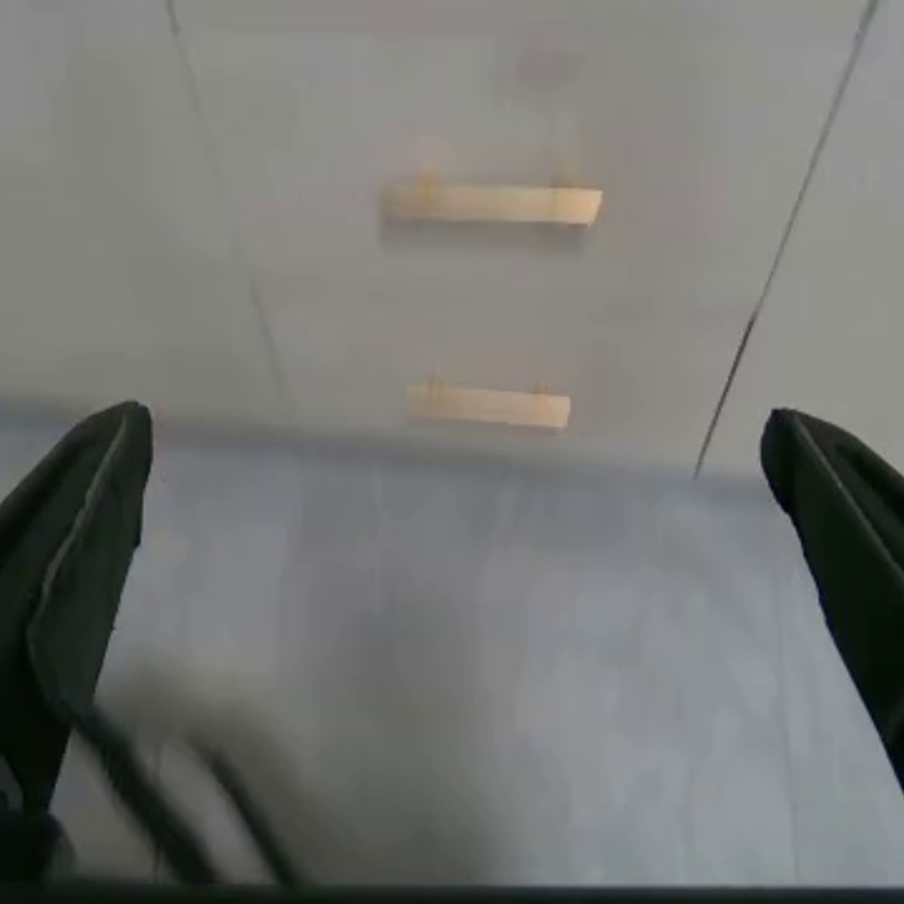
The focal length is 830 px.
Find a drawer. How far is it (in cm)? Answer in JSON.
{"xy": [654, 101], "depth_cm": 47.8}
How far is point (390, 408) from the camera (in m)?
0.77
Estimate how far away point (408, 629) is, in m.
0.81
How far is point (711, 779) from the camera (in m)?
0.71
